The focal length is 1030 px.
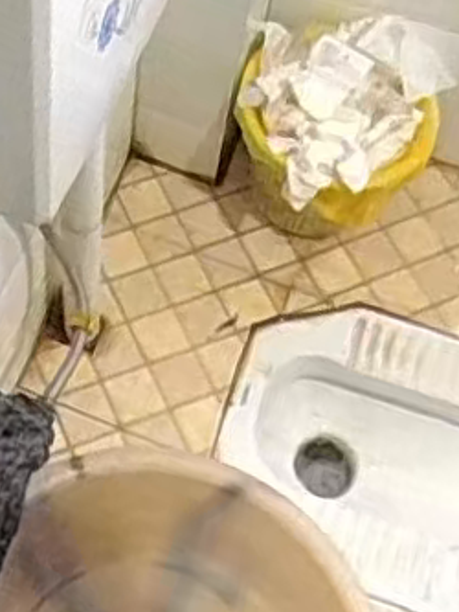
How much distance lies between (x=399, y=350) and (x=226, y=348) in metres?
0.245

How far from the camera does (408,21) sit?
1372mm

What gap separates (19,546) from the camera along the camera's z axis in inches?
48.01

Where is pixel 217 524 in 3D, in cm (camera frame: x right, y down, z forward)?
(-1.7, 25.0, 123.9)

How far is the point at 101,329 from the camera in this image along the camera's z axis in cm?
141.9

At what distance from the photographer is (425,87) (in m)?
1.381

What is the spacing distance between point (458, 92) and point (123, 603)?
808mm

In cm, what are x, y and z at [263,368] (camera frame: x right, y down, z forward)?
(4.5, 8.3, 145.3)

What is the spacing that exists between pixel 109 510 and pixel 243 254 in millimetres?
450

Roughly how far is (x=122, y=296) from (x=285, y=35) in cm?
42.6

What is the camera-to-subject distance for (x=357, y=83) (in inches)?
53.08

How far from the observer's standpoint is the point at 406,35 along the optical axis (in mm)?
1355

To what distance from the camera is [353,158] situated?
1.304 m

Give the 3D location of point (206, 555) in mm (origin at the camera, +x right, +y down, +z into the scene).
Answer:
(-30, 295, 1278)

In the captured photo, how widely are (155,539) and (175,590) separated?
0.064 metres

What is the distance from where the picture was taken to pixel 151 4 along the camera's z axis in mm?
1261

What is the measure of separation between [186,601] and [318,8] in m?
0.787

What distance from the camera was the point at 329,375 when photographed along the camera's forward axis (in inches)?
58.25
